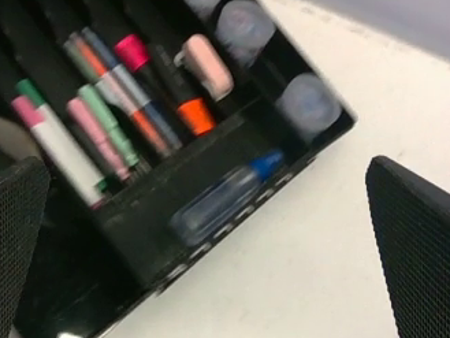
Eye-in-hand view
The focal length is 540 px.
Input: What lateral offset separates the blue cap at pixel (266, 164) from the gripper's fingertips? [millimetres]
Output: right: 44 millimetres
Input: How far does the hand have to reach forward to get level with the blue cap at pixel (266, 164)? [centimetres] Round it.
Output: 22 centimetres
